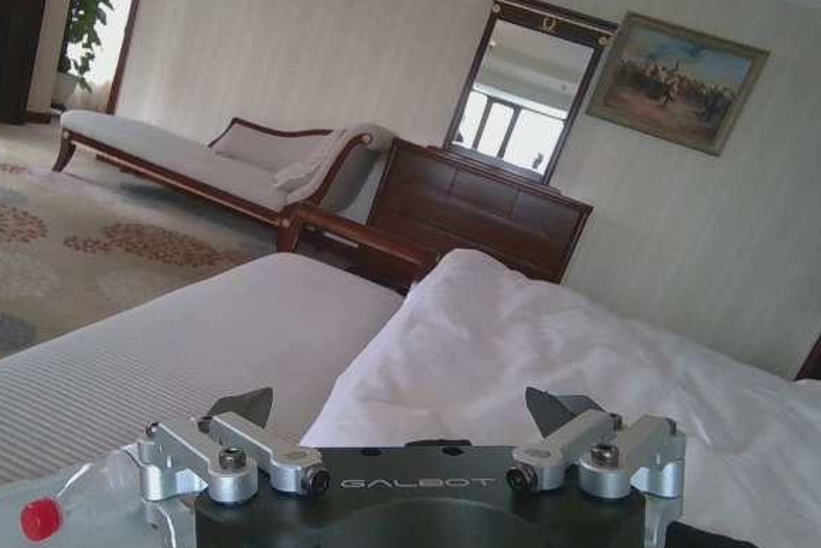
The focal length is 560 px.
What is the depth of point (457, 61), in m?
3.461
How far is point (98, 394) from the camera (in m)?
0.715
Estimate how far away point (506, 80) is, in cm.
338.7
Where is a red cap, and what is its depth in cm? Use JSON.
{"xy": [43, 518], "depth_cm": 46.1}
